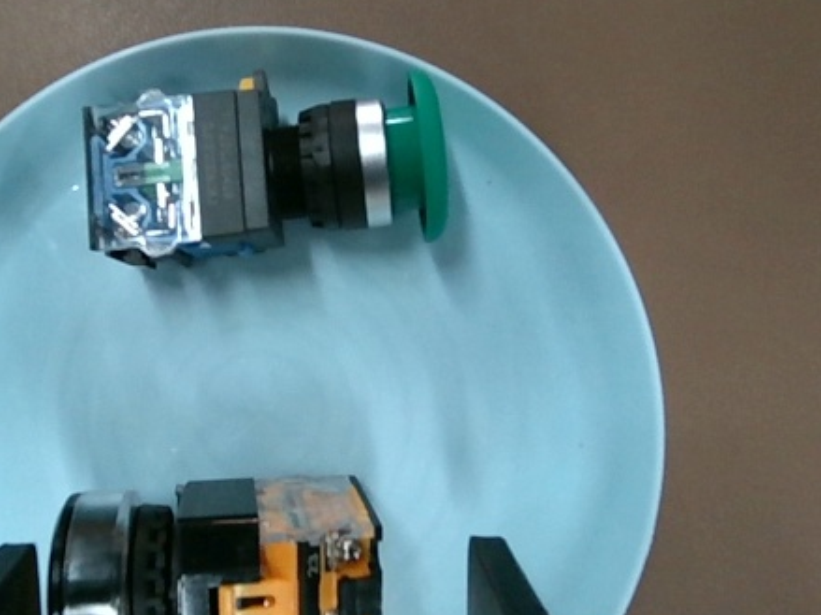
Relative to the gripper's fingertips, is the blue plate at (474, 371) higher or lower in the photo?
Higher
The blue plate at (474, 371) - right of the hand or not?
Yes
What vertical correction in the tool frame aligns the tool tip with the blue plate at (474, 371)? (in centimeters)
up by 3.9
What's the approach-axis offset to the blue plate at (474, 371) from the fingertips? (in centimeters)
1.8
